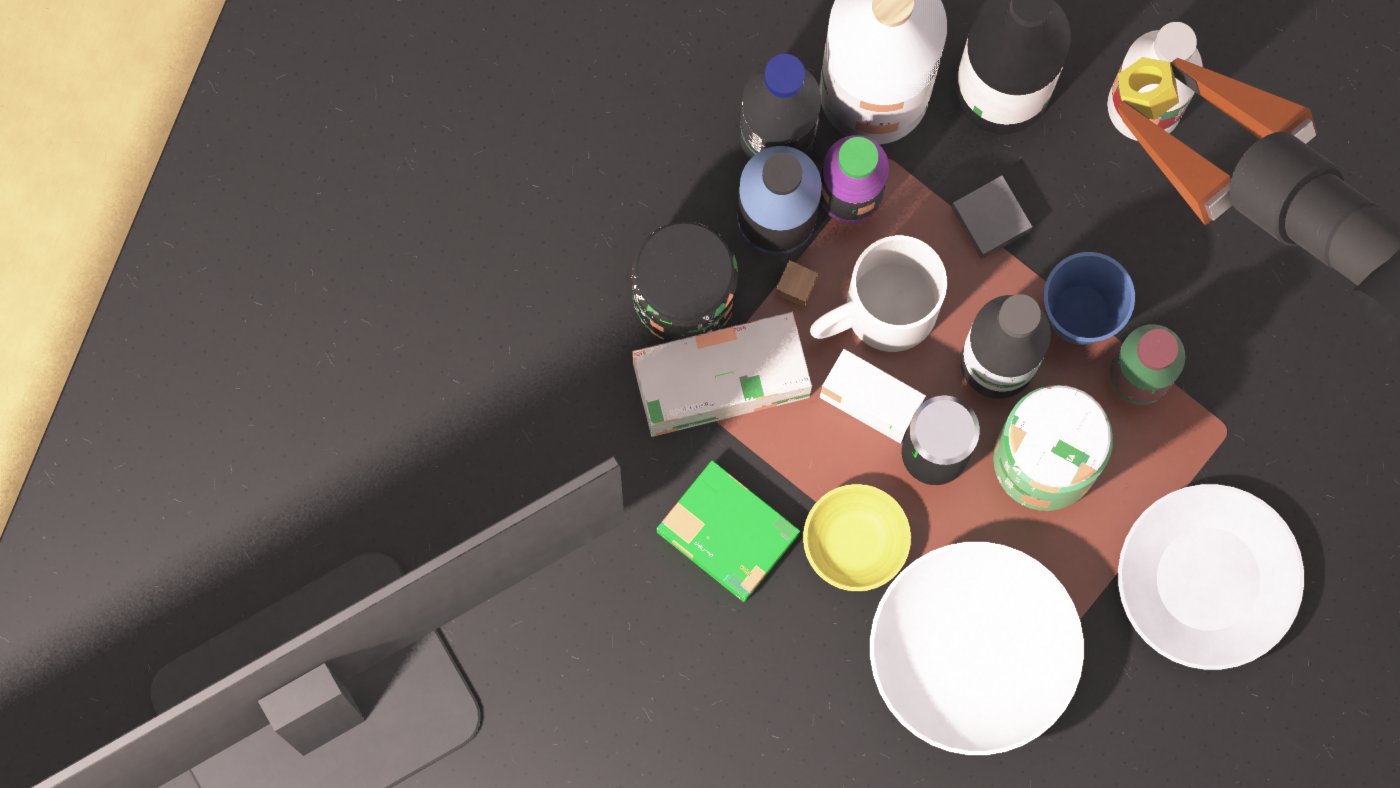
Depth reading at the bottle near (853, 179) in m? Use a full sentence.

The bottle near (853, 179) sits 3.58 m from the camera.

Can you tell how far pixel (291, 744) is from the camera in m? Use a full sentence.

The camera depth at pixel (291, 744) is 3.51 m.

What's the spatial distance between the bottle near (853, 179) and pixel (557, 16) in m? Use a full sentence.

The distance of the bottle near (853, 179) from pixel (557, 16) is about 0.31 m.

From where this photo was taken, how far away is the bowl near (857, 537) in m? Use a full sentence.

The distance between the lens and the bowl near (857, 537) is 3.67 m.

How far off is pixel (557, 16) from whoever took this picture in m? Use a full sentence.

Pixel (557, 16) is at a depth of 3.73 m.

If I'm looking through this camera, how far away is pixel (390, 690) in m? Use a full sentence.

The camera depth at pixel (390, 690) is 3.64 m.

